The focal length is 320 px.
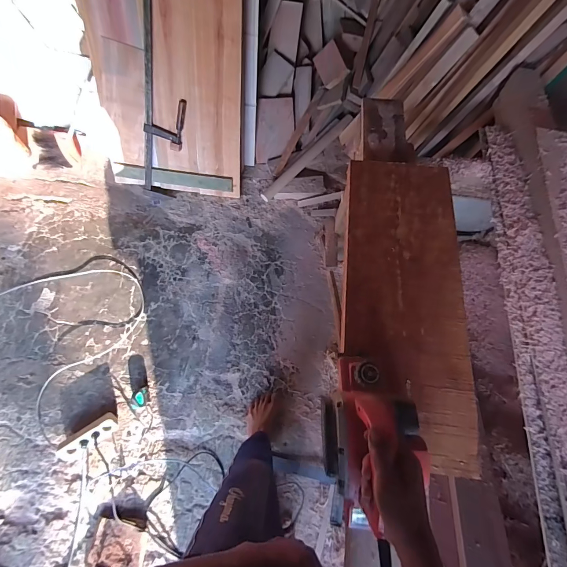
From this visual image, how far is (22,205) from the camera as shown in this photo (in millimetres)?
1530

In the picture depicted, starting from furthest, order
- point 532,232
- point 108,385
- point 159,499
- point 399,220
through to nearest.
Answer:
point 108,385
point 159,499
point 532,232
point 399,220

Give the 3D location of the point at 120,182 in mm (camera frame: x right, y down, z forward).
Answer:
(-796, -497, 1551)

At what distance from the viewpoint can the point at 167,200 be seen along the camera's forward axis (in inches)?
61.11

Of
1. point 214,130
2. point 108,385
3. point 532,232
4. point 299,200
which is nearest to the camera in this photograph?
point 532,232

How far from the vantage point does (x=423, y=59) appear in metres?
1.20

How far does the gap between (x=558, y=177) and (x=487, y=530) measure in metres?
0.90

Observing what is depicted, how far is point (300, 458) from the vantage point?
3.851ft

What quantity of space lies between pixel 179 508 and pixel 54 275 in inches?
42.83

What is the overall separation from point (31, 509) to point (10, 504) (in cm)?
7.9

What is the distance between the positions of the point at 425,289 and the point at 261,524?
552 mm

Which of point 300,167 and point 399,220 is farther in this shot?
point 300,167

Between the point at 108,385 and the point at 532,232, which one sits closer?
the point at 532,232

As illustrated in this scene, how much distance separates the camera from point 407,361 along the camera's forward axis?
0.60 metres

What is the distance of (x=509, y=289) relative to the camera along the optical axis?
0.79 m

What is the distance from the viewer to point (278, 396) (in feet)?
4.05

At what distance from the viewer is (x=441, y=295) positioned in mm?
646

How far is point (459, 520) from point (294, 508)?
1.738 feet

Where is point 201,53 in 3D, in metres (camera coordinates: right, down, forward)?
(-0.323, -0.907, 1.248)

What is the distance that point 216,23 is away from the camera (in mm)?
1192

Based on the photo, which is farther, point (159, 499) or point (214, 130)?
point (214, 130)

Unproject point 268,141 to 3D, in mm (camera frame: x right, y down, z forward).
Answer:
(-76, -708, 1586)

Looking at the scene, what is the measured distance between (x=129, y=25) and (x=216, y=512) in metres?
1.64
